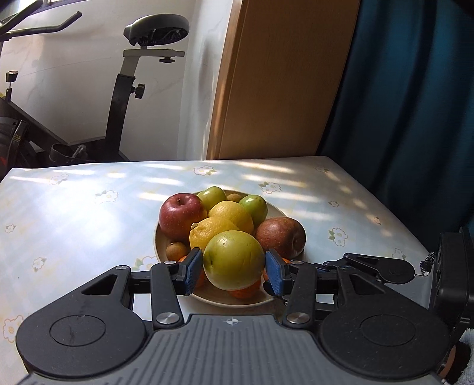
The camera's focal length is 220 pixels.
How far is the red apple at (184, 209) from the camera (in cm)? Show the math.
Real span ≈ 6.2 cm
Opposite edges: (166, 236), (195, 195)
Apparent span = √((195 − 166)² + (236 − 195)²) = 50 px
Depth = focal length × real span ÷ apparent span = 220 × 6.2 ÷ 50 = 27.3 cm
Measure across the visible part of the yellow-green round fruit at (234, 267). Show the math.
Real span ≈ 4.2 cm
Opposite edges: (234, 230), (234, 290)
Apparent span = 290 − 230 = 60 px
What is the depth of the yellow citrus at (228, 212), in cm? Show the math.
Real span ≈ 5.3 cm
Opposite edges: (214, 206), (252, 222)
Apparent span = √((252 − 214)² + (222 − 206)²) = 41 px
Depth = focal length × real span ÷ apparent span = 220 × 5.3 ÷ 41 = 28.4 cm
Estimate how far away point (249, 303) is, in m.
0.23
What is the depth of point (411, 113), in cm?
39.5
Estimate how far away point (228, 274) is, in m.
0.14
